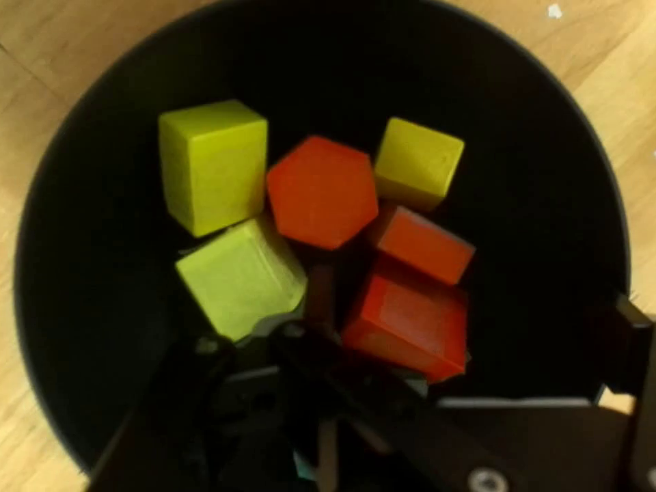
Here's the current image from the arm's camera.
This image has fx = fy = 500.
Width-wise, the yellow block at pixel <214, 171> comes in at 33 mm.
In this image, the depth of the tilted red block at pixel <413, 324> is roughly 168 mm.
The yellow block at pixel <214, 171> is at a depth of 152 mm.
